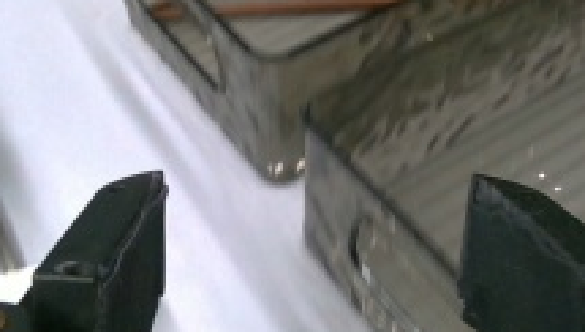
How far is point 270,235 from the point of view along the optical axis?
0.814 ft

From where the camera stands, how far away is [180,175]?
0.268 m

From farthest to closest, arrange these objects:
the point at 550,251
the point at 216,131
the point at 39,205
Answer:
1. the point at 216,131
2. the point at 39,205
3. the point at 550,251

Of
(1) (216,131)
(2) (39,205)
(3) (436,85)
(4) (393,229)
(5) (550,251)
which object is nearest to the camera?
(5) (550,251)

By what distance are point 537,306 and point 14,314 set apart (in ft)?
0.216

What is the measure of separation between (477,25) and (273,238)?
0.374ft

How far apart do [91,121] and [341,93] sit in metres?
0.149

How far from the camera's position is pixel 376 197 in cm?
16.7

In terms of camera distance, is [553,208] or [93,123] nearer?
[553,208]

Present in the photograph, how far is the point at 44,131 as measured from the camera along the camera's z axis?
0.935 feet

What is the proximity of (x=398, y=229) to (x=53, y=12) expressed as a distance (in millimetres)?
271

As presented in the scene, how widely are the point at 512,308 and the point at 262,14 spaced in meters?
0.274

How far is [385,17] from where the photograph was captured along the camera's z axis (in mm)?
219

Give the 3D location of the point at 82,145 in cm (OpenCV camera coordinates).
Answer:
(-10.1, -1.0, 27.9)

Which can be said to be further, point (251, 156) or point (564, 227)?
point (251, 156)

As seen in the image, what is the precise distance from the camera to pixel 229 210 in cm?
25.6

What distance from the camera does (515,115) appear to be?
28.9cm

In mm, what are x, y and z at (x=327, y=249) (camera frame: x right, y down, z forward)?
(13, 31, 222)

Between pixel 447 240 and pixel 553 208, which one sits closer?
pixel 553 208

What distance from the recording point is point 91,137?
11.12 inches

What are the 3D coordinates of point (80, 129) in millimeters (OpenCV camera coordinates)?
(-105, -18, 286)

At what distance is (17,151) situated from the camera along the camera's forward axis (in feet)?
0.911

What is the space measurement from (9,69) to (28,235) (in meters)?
0.112
